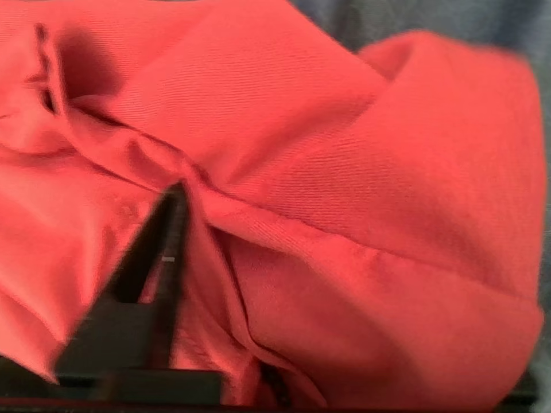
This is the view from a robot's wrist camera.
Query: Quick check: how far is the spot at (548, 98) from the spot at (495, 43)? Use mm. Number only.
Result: 19
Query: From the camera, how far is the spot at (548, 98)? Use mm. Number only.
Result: 98
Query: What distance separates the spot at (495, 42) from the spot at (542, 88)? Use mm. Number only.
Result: 16
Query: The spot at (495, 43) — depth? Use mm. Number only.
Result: 98
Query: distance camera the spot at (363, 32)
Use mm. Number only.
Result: 105
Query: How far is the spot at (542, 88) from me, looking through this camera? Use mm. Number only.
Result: 99
